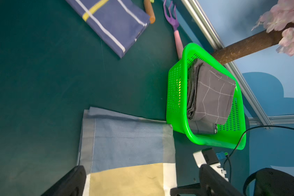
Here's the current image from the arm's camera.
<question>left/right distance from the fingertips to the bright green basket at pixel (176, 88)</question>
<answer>3 inches to the right</answer>
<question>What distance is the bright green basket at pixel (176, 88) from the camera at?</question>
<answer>about 12 inches</answer>
